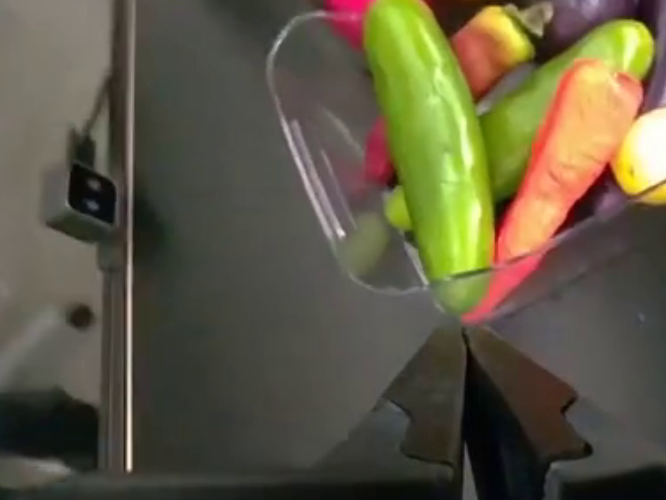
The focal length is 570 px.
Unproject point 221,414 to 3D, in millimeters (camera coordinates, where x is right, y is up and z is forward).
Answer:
(-68, -102, 371)

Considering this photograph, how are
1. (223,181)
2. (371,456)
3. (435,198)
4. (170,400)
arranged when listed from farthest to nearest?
(223,181), (170,400), (435,198), (371,456)

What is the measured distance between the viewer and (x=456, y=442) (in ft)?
0.207

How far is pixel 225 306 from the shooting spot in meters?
0.399

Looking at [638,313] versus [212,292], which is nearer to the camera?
[638,313]

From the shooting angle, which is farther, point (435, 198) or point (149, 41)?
point (149, 41)

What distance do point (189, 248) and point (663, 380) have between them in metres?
0.319

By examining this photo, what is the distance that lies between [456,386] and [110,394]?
386mm

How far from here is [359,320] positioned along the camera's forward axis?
0.350 m

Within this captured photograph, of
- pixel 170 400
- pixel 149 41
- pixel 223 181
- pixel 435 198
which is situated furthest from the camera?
pixel 149 41

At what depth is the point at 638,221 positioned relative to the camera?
27.9 centimetres

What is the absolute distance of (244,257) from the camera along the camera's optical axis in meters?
0.406

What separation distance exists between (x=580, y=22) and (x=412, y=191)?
0.127 meters

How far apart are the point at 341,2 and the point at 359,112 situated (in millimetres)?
86

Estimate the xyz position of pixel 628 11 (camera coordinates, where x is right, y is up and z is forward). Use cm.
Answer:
(15.7, 12.8, 28.7)

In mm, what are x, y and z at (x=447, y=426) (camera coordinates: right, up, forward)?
(13, -21, 65)

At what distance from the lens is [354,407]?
1.092ft

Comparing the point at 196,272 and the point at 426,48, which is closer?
the point at 426,48

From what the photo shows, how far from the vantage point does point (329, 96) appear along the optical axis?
329mm

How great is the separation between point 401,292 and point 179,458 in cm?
17.7

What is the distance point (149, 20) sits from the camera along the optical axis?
0.552 m

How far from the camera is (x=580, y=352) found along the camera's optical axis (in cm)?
28.6

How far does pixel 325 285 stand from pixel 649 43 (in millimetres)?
227
